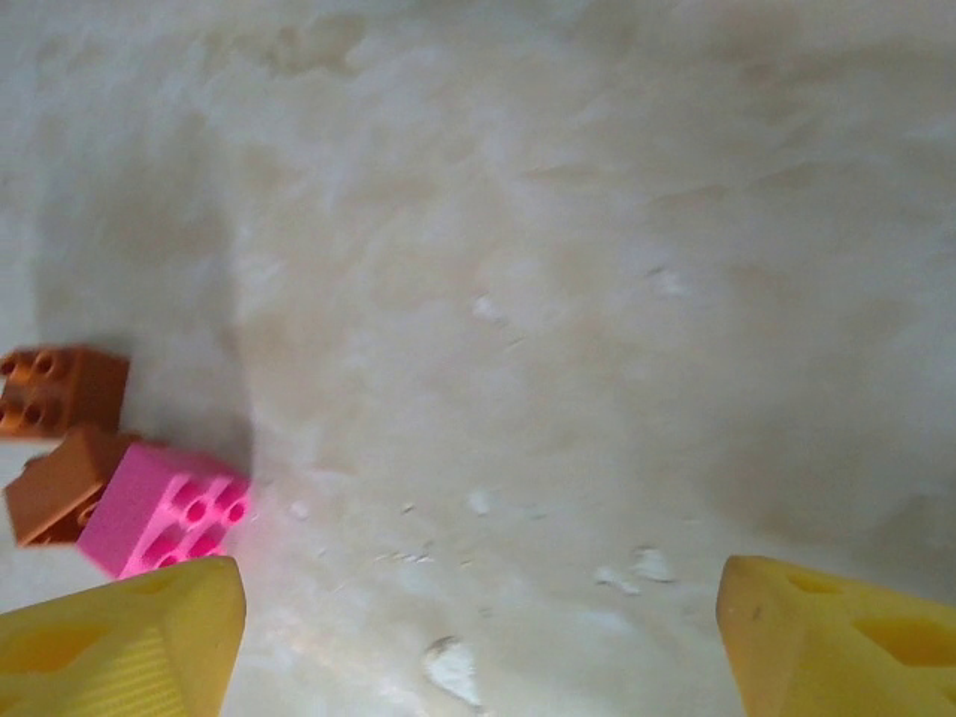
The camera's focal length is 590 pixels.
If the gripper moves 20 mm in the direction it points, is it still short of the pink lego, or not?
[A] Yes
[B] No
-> A
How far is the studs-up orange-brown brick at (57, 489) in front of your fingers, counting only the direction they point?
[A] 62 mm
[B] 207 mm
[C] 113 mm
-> A
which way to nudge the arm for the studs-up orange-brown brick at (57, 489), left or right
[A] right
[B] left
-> B
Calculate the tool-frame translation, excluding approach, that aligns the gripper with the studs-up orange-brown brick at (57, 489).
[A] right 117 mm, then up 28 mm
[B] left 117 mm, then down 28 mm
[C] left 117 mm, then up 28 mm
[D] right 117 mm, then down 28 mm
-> B
